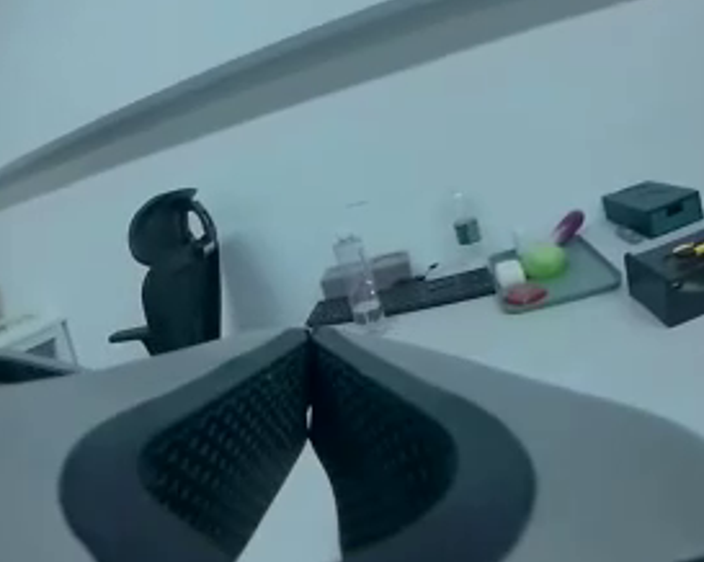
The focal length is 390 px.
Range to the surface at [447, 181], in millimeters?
Its depth is about 1054 mm.
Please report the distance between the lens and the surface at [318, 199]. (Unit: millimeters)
The depth is 1156 mm.
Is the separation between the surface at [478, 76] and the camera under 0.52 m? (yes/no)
no
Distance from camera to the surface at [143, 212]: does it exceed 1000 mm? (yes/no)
no
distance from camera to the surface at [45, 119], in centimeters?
It's roughly 113.7 cm from the lens.
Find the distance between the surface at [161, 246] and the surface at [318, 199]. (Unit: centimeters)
Roughly 47.8 cm in a straight line.
